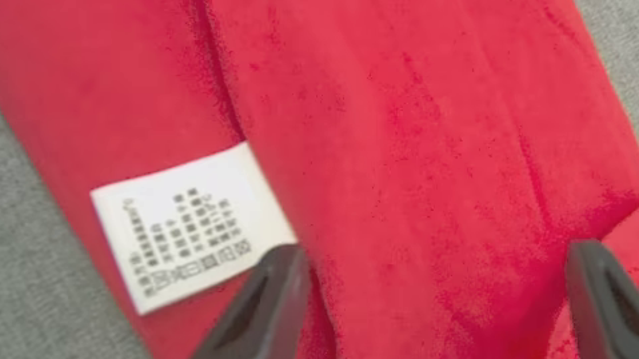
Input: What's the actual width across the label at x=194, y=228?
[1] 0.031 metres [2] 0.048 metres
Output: [1] 0.031 metres
